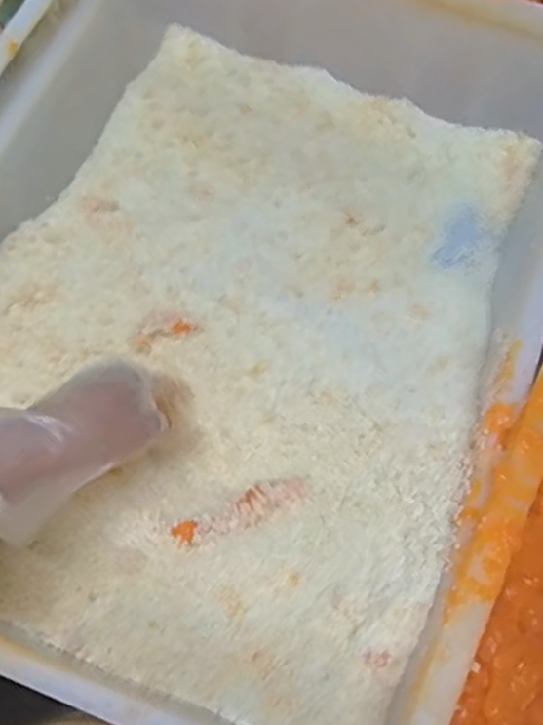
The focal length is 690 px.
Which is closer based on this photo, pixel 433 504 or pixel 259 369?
pixel 433 504

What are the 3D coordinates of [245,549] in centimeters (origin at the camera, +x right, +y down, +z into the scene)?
(-1.8, 12.8, 46.6)

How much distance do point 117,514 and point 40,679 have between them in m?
0.123

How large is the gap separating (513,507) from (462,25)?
0.437m

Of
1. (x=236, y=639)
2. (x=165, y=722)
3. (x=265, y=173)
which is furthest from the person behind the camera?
(x=265, y=173)

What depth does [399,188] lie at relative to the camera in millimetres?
647

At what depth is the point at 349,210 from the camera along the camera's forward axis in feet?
2.024

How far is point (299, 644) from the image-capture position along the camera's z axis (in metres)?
0.433

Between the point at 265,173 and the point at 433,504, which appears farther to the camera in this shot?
the point at 265,173

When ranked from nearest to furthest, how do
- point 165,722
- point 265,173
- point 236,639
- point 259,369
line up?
point 165,722, point 236,639, point 259,369, point 265,173

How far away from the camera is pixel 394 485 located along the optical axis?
1.548ft

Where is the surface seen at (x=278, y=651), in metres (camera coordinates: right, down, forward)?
(0.004, 0.186, 0.436)

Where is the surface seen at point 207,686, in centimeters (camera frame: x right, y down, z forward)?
(-4.1, 20.6, 42.9)

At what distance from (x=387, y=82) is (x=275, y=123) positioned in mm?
117

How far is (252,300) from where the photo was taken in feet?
1.778

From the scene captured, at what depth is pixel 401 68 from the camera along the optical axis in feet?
2.223

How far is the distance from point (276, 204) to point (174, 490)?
0.264m

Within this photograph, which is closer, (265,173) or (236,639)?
(236,639)

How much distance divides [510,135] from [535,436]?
1.194 feet

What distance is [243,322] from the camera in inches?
21.30

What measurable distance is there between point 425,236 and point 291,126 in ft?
0.545

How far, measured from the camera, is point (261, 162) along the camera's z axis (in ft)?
2.103

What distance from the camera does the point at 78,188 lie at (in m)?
0.611
